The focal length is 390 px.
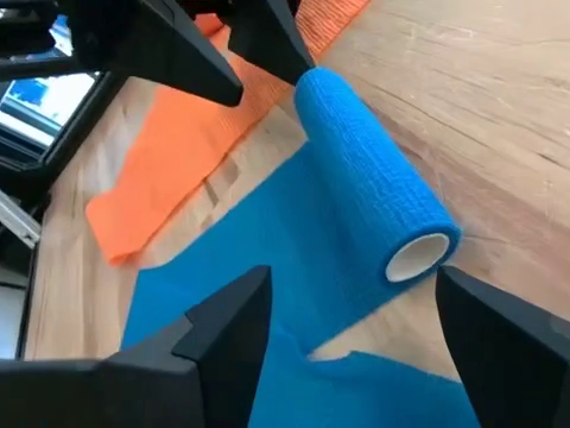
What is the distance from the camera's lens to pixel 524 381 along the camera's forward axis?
6.4cm

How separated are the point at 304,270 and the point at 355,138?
6.1cm

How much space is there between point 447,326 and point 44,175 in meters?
0.620

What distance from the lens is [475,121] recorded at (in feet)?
0.442

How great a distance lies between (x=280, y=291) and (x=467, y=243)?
8.2cm

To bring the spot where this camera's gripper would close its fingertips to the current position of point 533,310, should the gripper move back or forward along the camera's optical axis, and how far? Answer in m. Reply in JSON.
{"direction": "back", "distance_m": 0.035}

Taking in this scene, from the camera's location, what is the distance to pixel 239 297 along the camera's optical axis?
0.277 feet

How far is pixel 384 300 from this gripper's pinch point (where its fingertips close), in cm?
3.0

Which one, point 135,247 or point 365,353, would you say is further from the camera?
point 135,247

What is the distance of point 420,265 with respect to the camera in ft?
0.382

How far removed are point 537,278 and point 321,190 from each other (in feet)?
0.323

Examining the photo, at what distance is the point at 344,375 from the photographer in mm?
130

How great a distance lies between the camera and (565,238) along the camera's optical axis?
99 mm

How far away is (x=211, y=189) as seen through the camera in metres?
0.253

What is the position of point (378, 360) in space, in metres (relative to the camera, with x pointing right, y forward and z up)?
(0.031, 0.123, -0.048)

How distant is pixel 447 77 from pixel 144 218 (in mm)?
232

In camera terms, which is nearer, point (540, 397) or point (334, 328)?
point (540, 397)

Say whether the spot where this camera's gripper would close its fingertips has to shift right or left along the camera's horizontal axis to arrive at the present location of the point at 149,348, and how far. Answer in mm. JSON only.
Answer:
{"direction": "left", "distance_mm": 43}

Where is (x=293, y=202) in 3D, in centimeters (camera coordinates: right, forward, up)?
(0.5, 18.9, 0.5)

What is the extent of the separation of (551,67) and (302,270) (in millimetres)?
120

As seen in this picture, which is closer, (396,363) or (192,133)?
(396,363)

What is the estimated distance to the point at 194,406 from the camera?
59 mm

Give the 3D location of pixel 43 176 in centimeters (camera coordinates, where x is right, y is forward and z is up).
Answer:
(-34.1, 57.5, 5.3)

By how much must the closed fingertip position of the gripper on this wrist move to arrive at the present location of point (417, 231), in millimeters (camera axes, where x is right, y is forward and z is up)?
(16, -5, 14)

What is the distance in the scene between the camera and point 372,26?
0.669 feet

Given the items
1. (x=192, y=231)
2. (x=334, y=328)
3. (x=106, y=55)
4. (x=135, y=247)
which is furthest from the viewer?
(x=135, y=247)

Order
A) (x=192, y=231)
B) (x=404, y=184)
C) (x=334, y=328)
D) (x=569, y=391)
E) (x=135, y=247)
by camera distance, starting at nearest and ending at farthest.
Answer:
(x=569, y=391)
(x=404, y=184)
(x=334, y=328)
(x=192, y=231)
(x=135, y=247)
